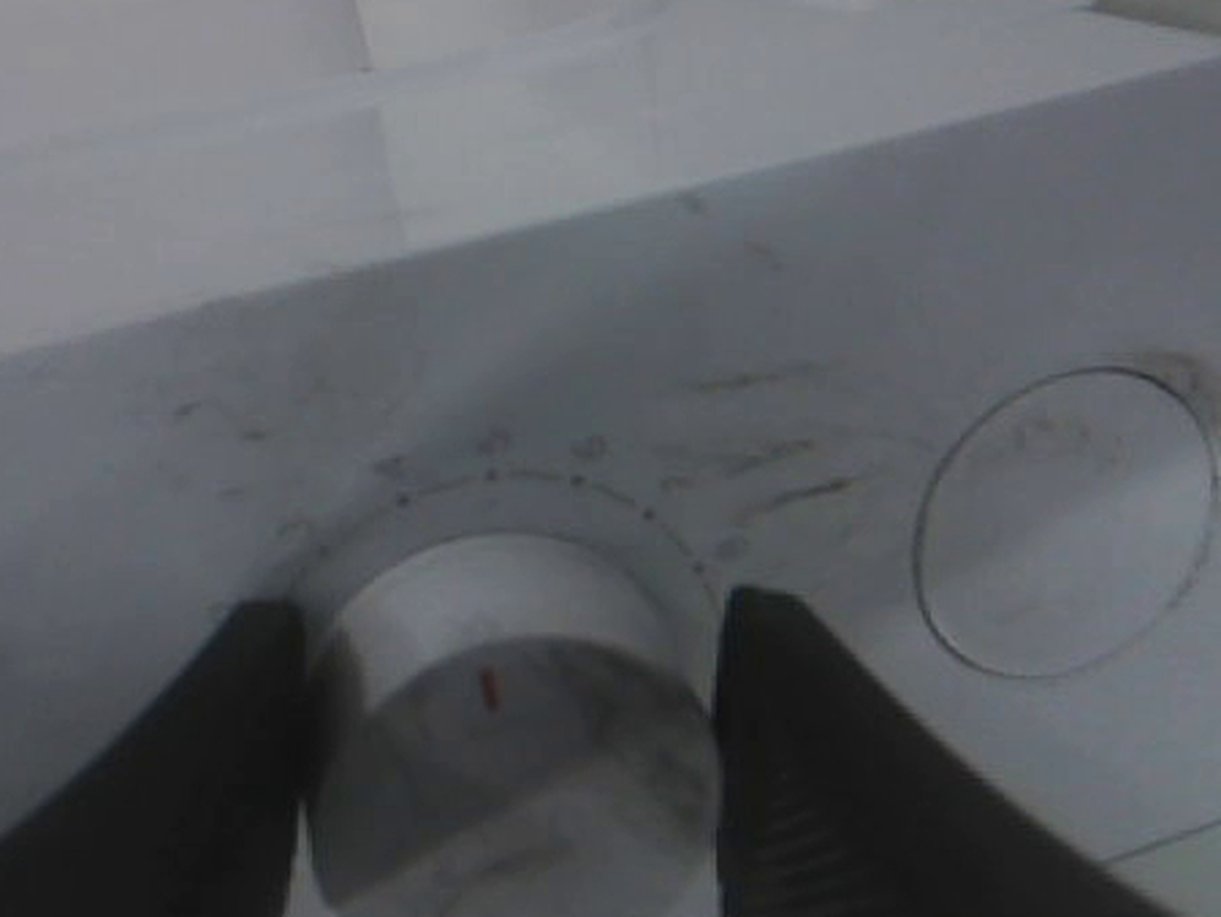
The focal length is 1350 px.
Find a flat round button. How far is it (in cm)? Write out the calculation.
Position in the image: (1062, 524)
Endpoints: (946, 643), (1184, 405)
Span in pixels = sqrt((1184 - 946)^2 + (643 - 405)^2) = 337 px
Actual span ≈ 3.6 cm
Distance from the camera = focal length * actual span / span in pixels = 1350 * 3.6 / 337 = 14.4 cm
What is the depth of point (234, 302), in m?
0.120
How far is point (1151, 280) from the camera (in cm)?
14.1
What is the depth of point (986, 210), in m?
0.135
